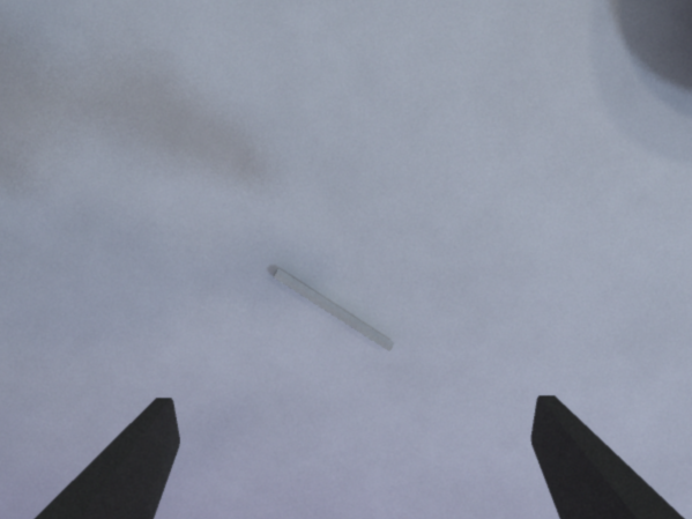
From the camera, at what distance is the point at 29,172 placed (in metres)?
0.236

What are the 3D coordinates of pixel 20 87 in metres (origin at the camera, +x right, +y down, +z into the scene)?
(-0.150, -0.079, 0.221)

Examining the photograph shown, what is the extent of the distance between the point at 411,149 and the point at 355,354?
0.118 m

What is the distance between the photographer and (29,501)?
1.042 feet

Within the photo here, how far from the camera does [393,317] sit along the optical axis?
0.264 meters

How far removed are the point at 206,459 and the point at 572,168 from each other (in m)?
0.270

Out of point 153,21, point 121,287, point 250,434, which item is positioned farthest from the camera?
point 250,434

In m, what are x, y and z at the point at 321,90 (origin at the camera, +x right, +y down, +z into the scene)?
(-0.011, -0.077, 0.220)

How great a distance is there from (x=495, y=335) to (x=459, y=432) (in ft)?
0.228

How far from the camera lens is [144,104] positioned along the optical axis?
8.80 inches

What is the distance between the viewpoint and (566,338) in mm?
268

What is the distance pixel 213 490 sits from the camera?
31.3 cm

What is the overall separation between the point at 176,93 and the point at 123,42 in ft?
0.098

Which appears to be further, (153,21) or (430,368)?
(430,368)

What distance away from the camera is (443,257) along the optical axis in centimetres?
25.1

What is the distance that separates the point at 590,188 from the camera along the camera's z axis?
23.6 cm

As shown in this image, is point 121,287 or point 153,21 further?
point 121,287

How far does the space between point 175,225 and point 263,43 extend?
0.099m

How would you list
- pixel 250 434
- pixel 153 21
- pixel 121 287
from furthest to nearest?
pixel 250 434
pixel 121 287
pixel 153 21

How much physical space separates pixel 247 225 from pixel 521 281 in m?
0.146

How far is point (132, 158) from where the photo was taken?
0.764 feet

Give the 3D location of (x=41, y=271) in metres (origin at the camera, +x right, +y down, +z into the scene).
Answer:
(-0.162, 0.006, 0.256)
